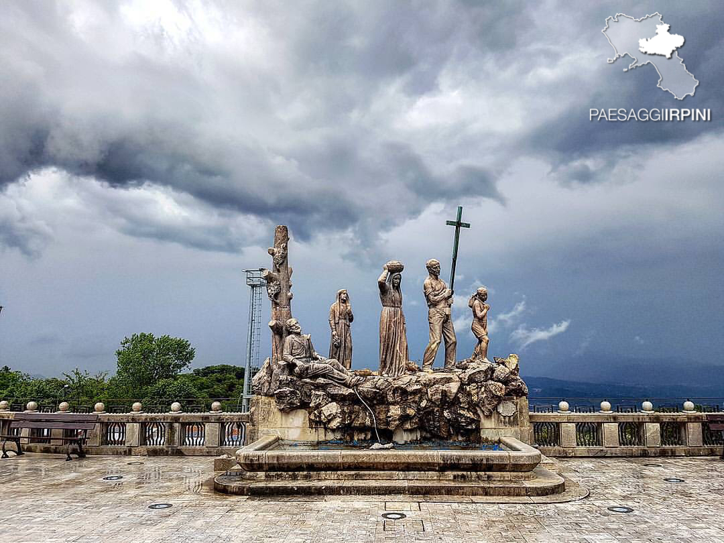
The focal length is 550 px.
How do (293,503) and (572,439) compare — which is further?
(572,439)

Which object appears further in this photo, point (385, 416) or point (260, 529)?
point (385, 416)

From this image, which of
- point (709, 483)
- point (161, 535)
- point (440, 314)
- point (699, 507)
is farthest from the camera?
point (440, 314)

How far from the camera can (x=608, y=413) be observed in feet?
49.2

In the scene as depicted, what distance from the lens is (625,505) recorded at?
9.55m

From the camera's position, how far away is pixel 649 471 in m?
12.5

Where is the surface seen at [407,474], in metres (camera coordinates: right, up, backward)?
(0.87, -3.84, -10.48)

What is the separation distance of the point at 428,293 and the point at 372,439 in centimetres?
400

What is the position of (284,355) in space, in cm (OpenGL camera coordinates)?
(-186, -202, -1328)

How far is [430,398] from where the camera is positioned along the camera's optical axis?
1278cm

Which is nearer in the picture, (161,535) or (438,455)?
(161,535)

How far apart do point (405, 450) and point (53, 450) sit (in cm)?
1031

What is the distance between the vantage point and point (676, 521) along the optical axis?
854cm

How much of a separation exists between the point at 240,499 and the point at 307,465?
53.7 inches

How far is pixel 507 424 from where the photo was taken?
13242 millimetres

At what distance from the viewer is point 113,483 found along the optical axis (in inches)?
450

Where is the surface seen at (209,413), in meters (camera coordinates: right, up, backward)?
(-4.20, -3.92, -15.24)

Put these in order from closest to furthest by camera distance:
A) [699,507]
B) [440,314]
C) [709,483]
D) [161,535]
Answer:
[161,535] < [699,507] < [709,483] < [440,314]

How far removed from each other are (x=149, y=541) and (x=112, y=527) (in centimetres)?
104

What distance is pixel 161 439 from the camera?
15523mm

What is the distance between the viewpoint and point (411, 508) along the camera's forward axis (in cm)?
920

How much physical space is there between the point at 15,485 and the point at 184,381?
31.7 m

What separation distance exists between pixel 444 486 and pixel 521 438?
3.98 metres
